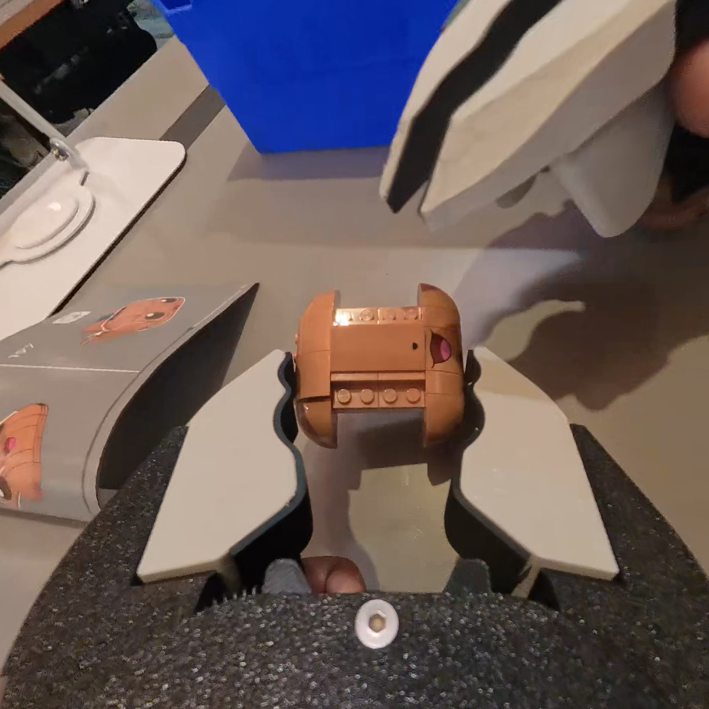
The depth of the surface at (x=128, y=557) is 2.5 inches.
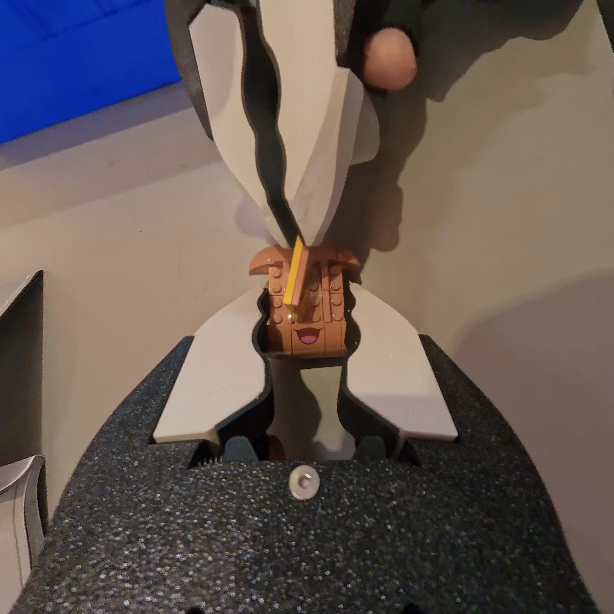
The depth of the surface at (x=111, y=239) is 7.7 inches.
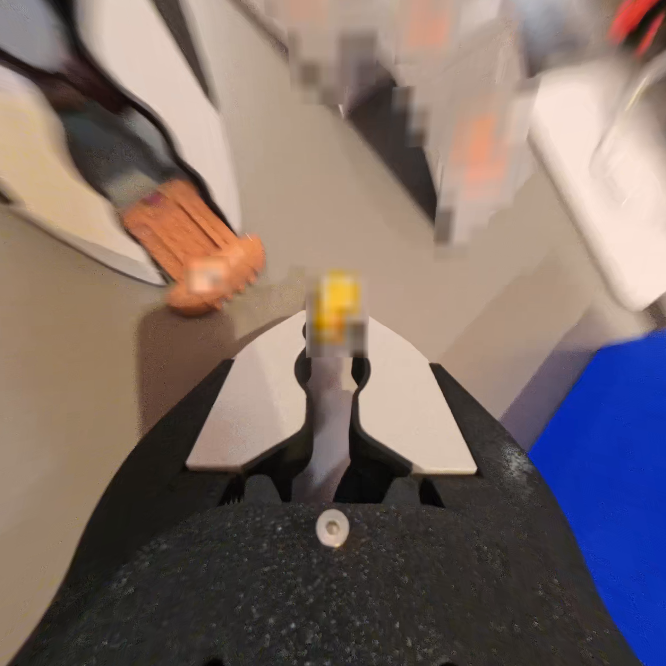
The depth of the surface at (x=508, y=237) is 9.1 inches.
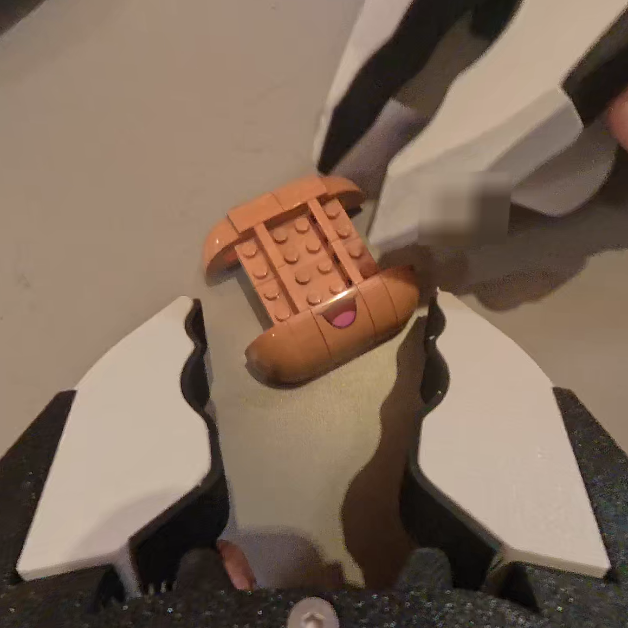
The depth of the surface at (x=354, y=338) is 5.3 inches.
